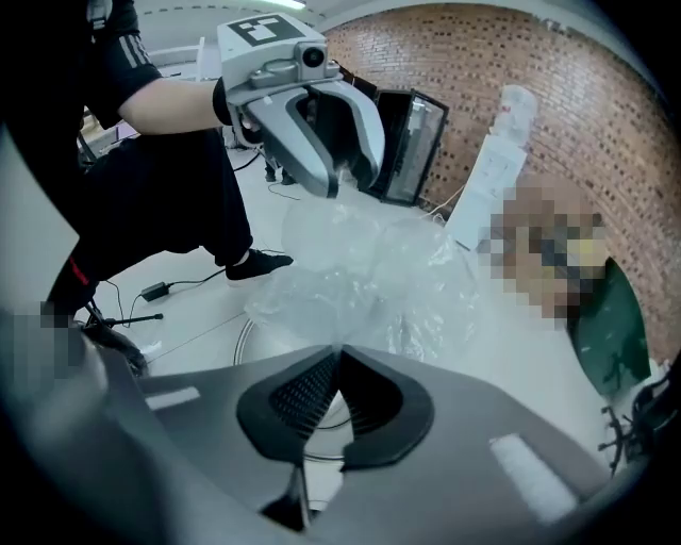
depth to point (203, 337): 40.0 cm
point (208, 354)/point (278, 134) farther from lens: point (208, 354)
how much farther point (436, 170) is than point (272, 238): 48.0 cm
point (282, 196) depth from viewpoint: 126.2 cm
